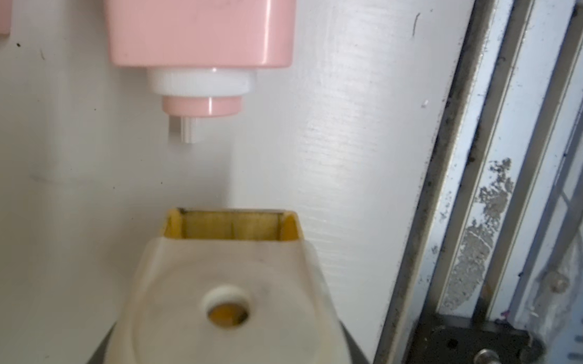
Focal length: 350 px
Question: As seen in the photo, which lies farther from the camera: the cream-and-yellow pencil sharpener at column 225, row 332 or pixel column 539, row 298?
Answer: Pixel column 539, row 298.

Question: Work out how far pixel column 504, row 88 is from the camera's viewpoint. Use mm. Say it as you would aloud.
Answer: One hundred ninety-three millimetres.

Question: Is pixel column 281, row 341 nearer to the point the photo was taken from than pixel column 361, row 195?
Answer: Yes.

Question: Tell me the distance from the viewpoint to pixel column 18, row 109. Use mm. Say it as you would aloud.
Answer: One hundred forty-five millimetres.

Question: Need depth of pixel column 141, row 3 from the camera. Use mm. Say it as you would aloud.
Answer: Eighty millimetres.

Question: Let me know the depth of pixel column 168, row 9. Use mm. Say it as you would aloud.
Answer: Eighty-one millimetres.

